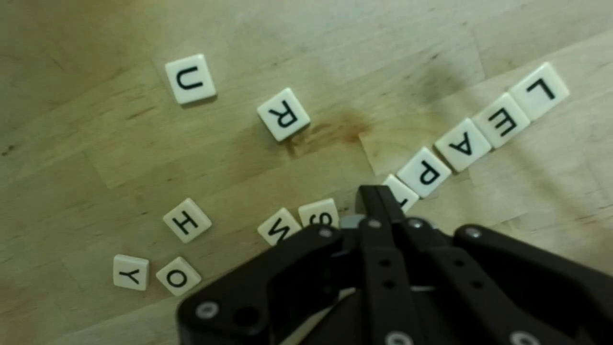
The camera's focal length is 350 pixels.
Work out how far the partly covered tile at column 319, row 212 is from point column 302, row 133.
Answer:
40 millimetres.
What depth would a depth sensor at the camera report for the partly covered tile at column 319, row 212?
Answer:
176 millimetres.
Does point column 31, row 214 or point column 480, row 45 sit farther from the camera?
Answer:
Point column 31, row 214.
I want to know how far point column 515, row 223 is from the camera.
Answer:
175 millimetres.
